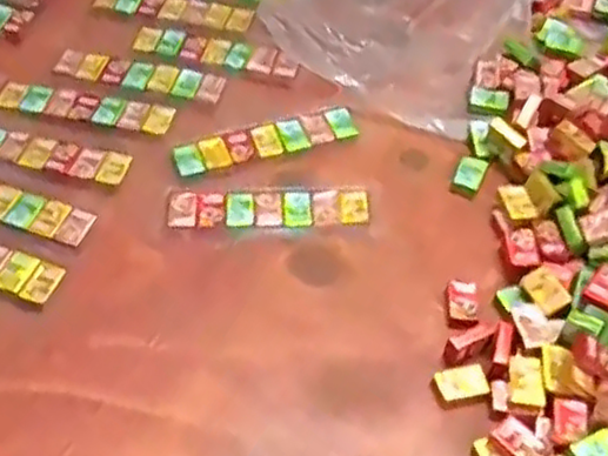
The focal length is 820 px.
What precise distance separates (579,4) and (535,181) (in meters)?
0.207

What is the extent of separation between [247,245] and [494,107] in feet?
0.656

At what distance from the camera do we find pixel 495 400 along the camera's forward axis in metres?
0.419

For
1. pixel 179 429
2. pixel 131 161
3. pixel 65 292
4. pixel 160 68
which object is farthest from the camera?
pixel 160 68

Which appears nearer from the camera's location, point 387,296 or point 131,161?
point 387,296

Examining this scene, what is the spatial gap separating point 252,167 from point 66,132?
0.124 metres

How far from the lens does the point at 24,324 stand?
0.440 metres

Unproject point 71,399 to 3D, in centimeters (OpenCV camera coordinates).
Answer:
(-11.9, 8.7, 41.5)

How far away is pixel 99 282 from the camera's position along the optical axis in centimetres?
46.0

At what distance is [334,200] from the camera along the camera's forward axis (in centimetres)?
49.6

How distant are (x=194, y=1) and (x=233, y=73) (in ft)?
0.292

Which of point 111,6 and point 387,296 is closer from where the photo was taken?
point 387,296

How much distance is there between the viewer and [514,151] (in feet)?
1.688

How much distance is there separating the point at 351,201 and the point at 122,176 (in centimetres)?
14.2

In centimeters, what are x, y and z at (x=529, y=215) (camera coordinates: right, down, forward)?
(13.2, -0.7, 48.6)

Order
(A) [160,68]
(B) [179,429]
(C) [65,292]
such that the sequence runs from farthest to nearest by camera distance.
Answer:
1. (A) [160,68]
2. (C) [65,292]
3. (B) [179,429]

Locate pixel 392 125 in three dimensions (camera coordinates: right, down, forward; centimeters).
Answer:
(5.8, -6.8, 54.6)

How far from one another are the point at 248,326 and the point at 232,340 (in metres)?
0.013

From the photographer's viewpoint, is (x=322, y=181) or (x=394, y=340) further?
(x=322, y=181)

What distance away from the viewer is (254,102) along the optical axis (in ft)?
1.852

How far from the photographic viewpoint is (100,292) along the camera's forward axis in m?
0.457

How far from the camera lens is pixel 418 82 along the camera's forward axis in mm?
568

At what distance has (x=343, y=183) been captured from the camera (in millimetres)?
514
